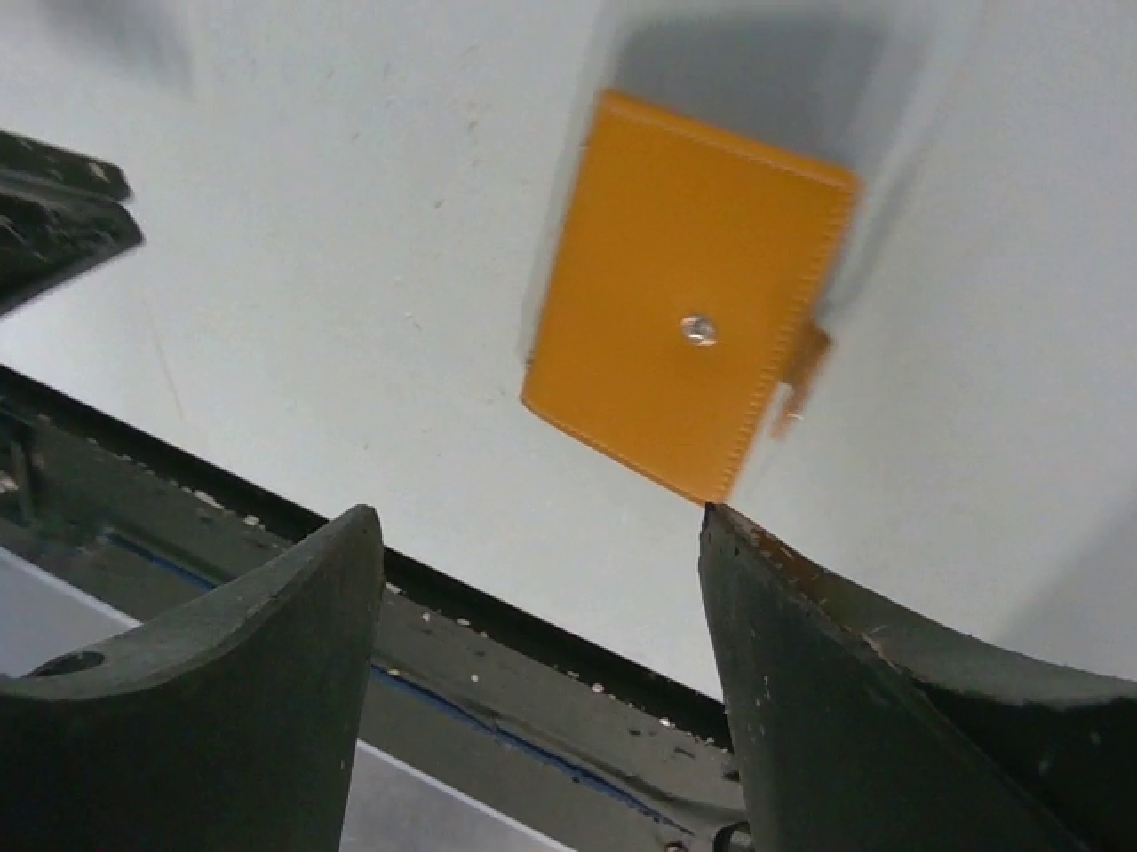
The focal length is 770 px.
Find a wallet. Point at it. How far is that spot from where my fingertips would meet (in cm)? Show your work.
Where the fingertips would meet: at (540, 517), depth ~ 14.9 cm
Wallet: at (706, 222), depth ~ 20.5 cm
Forward = object depth - fingertip depth = 20.5 - 14.9 = 5.6 cm
Right of the fingertips ~ 4.4 cm
Down from the fingertips ~ -7.3 cm
Straight-line distance = sqrt(forward**2 + right**2 + down**2) = sqrt(5.6**2 + 4.4**2 + (-7.3)**2) = 10.2 cm
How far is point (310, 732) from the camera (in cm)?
10.2
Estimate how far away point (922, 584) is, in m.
0.260
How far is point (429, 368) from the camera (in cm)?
28.8
